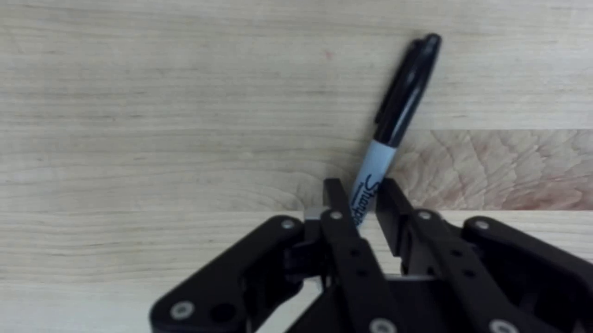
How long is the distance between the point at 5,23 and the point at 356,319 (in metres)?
0.187

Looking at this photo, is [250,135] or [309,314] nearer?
[309,314]

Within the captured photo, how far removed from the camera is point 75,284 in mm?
189

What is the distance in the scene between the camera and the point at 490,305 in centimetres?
7.6

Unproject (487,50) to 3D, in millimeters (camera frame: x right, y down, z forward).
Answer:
(85, -53, 153)

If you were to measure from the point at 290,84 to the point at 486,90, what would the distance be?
0.298 feet

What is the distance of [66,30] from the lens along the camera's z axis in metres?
0.150

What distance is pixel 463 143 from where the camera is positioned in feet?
0.542

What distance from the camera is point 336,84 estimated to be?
0.515 ft

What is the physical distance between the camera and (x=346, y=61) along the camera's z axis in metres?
0.154

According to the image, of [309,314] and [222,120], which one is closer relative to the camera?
[309,314]

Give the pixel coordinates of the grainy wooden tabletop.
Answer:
(139, 115)

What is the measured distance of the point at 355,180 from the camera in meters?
0.167

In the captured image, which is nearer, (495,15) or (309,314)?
(309,314)

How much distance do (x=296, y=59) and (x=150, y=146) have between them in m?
0.082

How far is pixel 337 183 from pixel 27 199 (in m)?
0.158

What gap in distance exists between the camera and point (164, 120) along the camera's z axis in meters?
0.162

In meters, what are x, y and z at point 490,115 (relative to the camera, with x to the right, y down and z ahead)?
(0.091, -0.025, 0.161)
